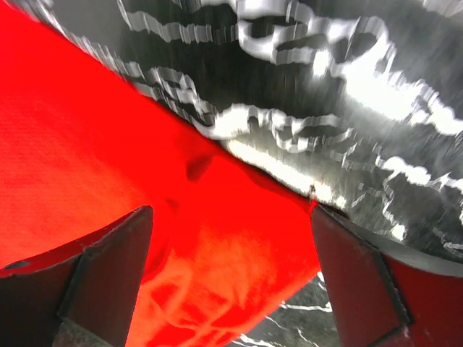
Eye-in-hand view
I need to move sideways to line up with the red cloth @ (109, 160), and the move is 8.4 centimetres to the left.
The remaining forward travel before the fingers are even with the red cloth @ (109, 160) is 5.3 centimetres.
